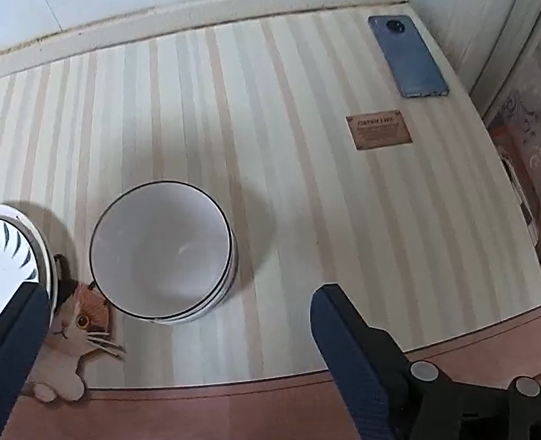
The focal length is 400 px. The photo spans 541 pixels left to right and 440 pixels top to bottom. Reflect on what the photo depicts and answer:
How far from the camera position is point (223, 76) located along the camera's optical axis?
0.520 metres

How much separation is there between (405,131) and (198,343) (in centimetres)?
35.5

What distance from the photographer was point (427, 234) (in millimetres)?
443

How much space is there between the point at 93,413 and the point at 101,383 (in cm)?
3.6

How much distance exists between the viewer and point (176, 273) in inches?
16.29

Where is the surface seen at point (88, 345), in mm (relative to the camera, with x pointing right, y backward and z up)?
(-189, -388, -141)

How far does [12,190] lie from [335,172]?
0.419 m

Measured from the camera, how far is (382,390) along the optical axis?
0.269 feet

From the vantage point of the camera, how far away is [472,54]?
0.537m

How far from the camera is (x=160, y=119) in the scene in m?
0.496

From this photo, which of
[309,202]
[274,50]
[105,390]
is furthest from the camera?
[274,50]

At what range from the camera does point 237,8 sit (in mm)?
543

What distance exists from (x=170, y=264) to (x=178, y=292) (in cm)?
3.1

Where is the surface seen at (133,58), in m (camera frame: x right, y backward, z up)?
(-0.196, -0.536, 0.240)

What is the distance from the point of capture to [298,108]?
1.649 ft

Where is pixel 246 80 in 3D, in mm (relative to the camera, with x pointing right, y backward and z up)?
(-29, -518, 186)

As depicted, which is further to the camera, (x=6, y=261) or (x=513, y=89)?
(x=513, y=89)

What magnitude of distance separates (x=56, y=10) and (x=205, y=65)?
24.3 centimetres

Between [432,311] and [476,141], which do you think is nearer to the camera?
[432,311]

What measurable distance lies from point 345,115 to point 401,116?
78 mm

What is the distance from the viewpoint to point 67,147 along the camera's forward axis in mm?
481

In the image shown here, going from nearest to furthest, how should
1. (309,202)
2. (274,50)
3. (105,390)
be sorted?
(105,390), (309,202), (274,50)

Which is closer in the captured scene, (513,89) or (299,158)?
(299,158)
